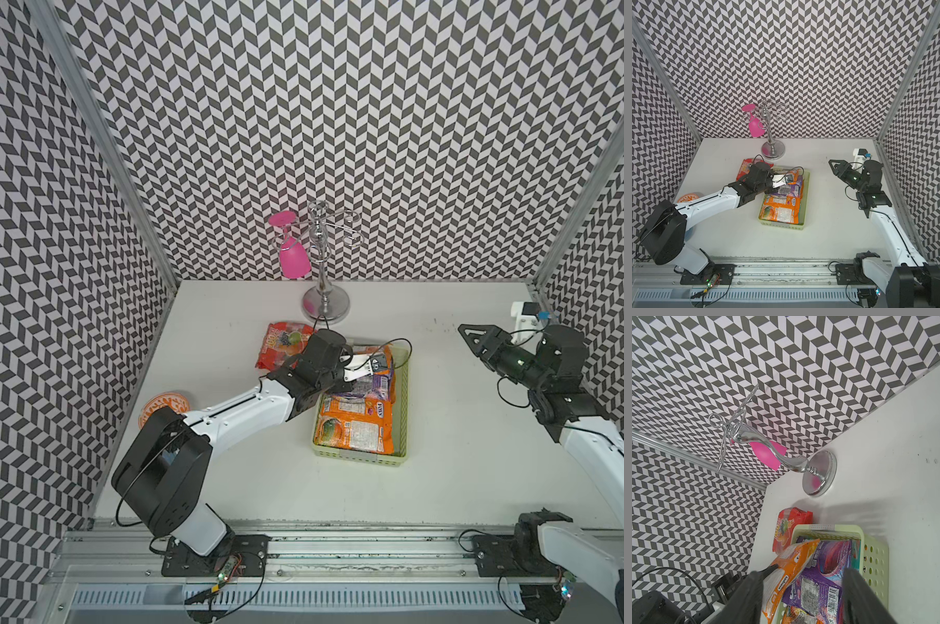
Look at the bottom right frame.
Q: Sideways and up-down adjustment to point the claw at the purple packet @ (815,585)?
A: Move 1.8 inches to the right and 8.2 inches down.
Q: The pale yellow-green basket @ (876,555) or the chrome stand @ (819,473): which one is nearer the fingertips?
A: The pale yellow-green basket is the closer one.
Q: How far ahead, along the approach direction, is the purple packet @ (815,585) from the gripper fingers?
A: 5.0 inches in the pointing direction.
